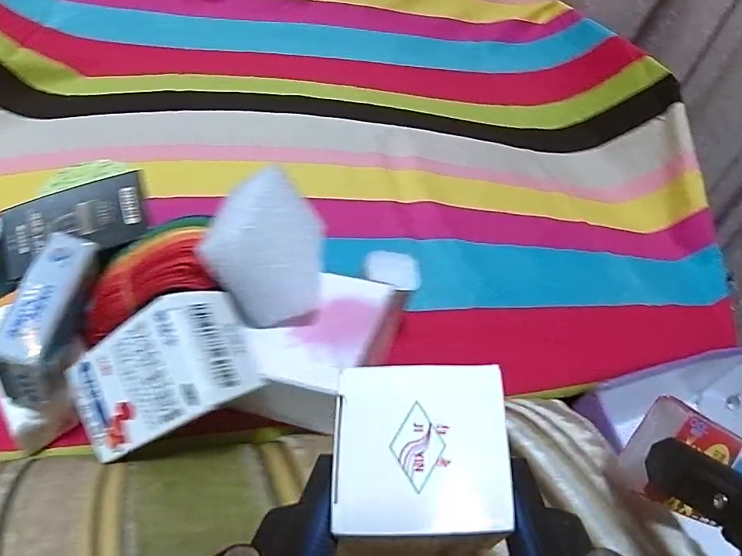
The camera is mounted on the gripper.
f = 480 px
The small white box @ 423,464 is approximately 3.8 cm in width.
In terms of distance to the camera, between the striped cloth @ 462,124 and the white foam block @ 261,248 the larger belongs to the striped cloth.
